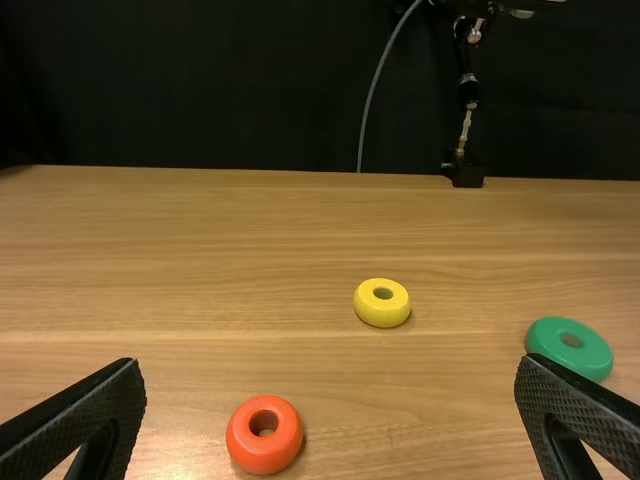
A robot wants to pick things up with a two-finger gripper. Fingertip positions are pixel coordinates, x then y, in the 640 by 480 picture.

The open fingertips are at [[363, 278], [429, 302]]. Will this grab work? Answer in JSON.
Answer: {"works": false, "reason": "slips"}

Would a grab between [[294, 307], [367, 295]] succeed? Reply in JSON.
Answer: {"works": false, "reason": "finger_hits_object"}

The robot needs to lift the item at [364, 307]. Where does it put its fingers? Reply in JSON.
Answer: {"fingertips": [[340, 301], [421, 317]]}

